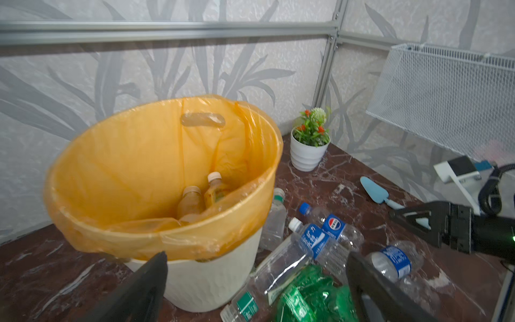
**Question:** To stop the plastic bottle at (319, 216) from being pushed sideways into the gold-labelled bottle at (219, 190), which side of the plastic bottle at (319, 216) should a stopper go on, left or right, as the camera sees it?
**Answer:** left

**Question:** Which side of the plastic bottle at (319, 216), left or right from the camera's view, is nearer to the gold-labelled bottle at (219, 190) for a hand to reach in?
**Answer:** left

